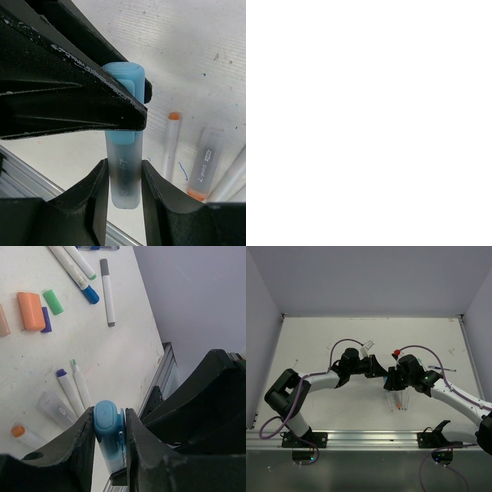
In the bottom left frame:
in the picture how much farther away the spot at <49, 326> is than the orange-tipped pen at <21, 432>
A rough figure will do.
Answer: 4 centimeters.
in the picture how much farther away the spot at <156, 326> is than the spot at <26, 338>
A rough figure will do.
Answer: 43 centimeters.
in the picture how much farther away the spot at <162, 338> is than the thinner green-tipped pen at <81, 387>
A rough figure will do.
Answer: 39 centimeters.
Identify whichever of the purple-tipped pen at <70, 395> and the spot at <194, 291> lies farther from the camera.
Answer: The spot at <194, 291>.
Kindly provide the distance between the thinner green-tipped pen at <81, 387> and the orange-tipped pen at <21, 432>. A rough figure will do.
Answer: 11 centimeters.
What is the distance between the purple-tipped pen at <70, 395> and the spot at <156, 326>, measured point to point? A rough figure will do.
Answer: 46 centimeters.
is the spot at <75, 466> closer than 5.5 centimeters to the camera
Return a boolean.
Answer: False
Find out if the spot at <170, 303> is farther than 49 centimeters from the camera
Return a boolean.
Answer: True
